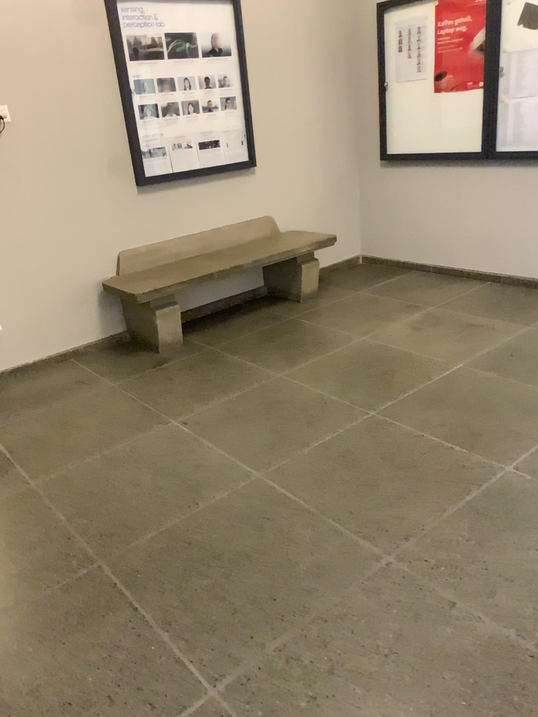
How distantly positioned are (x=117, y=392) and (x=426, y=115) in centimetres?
305

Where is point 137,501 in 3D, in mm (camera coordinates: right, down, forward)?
(-507, 586, 2309)

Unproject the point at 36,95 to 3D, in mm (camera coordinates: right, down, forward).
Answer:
(-1314, -1452, 3377)

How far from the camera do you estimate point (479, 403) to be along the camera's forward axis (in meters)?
2.73

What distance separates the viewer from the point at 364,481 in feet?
7.50

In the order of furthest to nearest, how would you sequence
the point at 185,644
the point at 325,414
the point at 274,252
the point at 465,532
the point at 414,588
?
1. the point at 274,252
2. the point at 325,414
3. the point at 465,532
4. the point at 414,588
5. the point at 185,644

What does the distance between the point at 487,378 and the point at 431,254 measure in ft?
6.79

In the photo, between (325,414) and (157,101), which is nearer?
(325,414)

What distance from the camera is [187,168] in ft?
13.4

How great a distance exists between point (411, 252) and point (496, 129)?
1188 millimetres

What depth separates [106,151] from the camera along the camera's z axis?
372 cm

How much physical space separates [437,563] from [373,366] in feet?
4.95

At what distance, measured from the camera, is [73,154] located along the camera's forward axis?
3.59 m

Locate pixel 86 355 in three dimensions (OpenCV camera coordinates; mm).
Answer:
(-1170, 33, 3846)

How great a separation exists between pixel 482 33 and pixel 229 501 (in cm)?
352

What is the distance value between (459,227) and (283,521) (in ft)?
10.4

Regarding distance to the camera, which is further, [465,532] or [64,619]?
[465,532]

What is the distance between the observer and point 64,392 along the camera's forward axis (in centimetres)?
336

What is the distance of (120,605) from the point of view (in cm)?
182

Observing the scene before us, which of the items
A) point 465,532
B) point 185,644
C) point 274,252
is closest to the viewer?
point 185,644

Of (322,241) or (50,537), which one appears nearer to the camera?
(50,537)

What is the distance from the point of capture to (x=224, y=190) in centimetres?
435

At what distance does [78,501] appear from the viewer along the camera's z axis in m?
2.35
